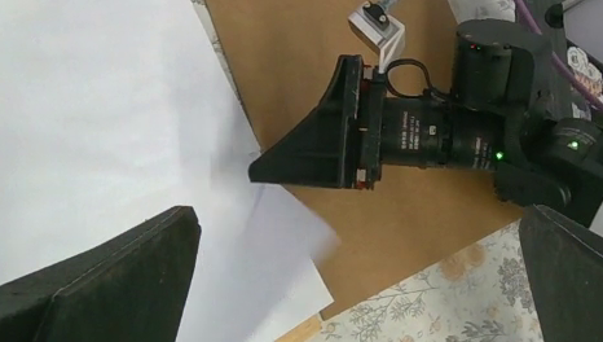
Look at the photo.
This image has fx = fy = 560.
**Can you tell how far the spot at [313, 197] is from the camera? No need to be exact. Reply in plain English.**
The spot at [313, 197] appears at a camera distance of 55 centimeters.

**Can you tell how far the spot at [118, 158] is from the camera? No need to be exact. Reply in plain English.**
The spot at [118, 158] appears at a camera distance of 47 centimeters.

**Can you tell how far the spot at [466, 296] is from the camera? No need to be exact. Reply in plain English.**
The spot at [466, 296] appears at a camera distance of 61 centimeters.

**Can you tell how far the spot at [599, 171] is from the camera? No need to be exact. Reply in plain English.**
The spot at [599, 171] appears at a camera distance of 36 centimeters.

**Can you tell how far the spot at [313, 0] is from the camera? No need to be exact. Reply in plain English.**
The spot at [313, 0] appears at a camera distance of 63 centimeters.

**Can you tell how far the spot at [285, 25] is from the camera? No need to be exact. Reply in plain English.**
The spot at [285, 25] appears at a camera distance of 60 centimeters.

